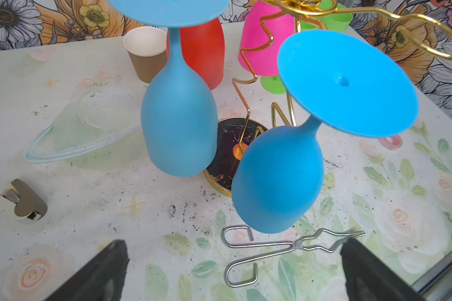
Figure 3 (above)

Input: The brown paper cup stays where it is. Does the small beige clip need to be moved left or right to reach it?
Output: right
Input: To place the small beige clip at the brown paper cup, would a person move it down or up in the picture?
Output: up
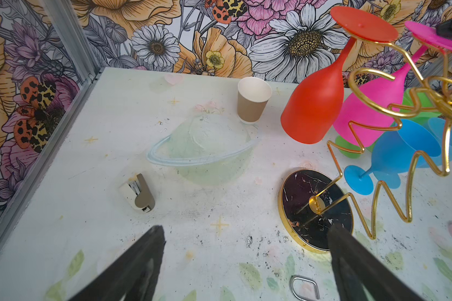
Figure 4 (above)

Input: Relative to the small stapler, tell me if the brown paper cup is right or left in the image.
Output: right
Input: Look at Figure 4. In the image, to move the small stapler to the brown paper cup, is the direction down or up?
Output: up
